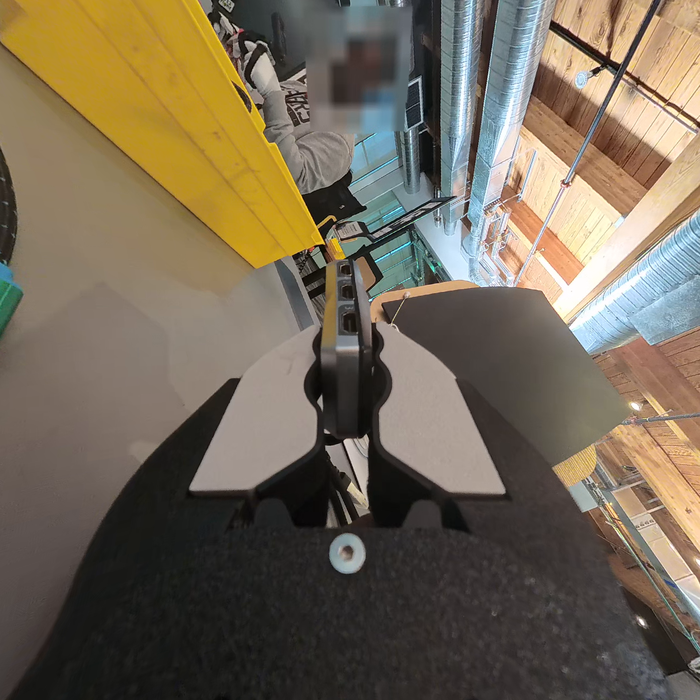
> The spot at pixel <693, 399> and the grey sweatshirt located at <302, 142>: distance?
approx. 4477 mm
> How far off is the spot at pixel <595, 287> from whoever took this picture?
approx. 2960 mm
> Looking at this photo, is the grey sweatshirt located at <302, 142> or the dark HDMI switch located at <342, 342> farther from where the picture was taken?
the grey sweatshirt
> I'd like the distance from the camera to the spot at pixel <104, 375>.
approx. 131 mm
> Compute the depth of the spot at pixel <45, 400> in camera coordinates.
approx. 105 mm
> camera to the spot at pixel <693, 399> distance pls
approx. 3091 mm
